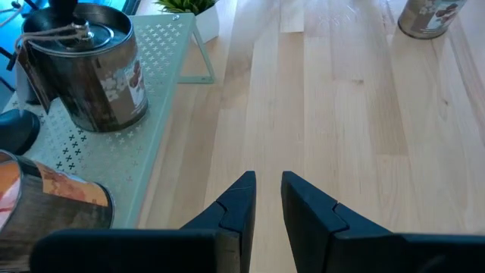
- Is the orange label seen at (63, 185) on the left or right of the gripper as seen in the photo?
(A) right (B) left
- B
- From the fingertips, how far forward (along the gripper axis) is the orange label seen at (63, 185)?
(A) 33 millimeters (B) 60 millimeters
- B
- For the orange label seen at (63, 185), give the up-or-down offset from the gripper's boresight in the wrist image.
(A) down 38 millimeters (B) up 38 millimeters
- A
